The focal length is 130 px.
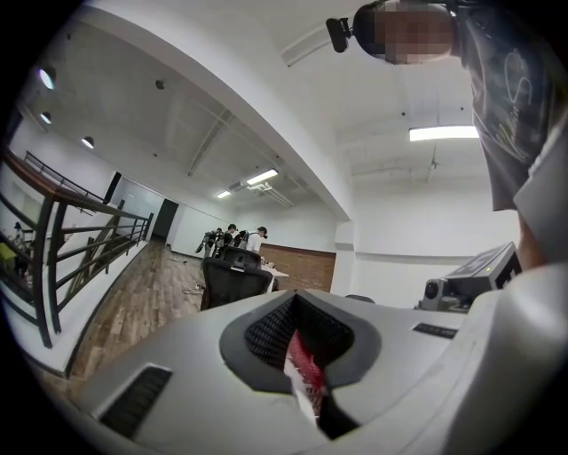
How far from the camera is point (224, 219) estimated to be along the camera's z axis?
214.42 inches

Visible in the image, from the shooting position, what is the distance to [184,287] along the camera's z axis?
1.89 metres

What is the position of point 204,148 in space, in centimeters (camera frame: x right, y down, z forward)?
(-253.1, -203.5, 304.3)

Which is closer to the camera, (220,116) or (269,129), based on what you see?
(269,129)

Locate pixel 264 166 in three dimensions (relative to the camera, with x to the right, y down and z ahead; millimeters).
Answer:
(-832, -1524, 3501)

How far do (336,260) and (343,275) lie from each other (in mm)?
354

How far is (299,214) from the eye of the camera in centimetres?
393.2

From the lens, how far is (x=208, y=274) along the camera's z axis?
2.650ft

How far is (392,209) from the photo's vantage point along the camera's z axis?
2.40 metres

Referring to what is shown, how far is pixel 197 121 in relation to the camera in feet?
7.16

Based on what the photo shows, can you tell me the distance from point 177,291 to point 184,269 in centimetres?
151.6

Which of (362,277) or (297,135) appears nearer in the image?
(297,135)

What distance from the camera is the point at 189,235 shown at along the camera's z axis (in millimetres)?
4367

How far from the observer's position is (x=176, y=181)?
393.9 centimetres

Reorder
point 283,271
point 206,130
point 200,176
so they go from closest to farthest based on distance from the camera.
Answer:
point 206,130
point 283,271
point 200,176

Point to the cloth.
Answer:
(303, 378)

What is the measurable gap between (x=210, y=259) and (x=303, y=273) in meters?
2.81

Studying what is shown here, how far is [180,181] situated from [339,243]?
5825mm
